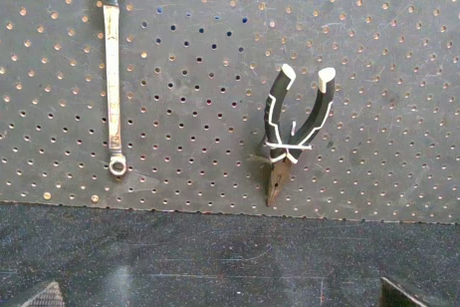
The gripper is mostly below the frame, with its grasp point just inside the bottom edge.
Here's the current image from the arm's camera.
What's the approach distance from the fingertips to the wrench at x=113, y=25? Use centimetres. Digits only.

24.7

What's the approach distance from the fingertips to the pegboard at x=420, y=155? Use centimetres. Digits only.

28.7

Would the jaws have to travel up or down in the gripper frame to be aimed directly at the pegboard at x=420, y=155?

down

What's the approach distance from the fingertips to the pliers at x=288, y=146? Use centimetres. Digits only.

23.4

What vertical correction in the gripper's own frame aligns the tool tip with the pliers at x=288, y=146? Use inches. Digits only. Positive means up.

-1.5

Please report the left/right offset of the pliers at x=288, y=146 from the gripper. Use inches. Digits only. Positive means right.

2.4

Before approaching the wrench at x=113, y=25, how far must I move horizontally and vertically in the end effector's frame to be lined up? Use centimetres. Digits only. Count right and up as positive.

-10.5, 7.0

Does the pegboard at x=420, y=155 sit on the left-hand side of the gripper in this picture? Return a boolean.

false

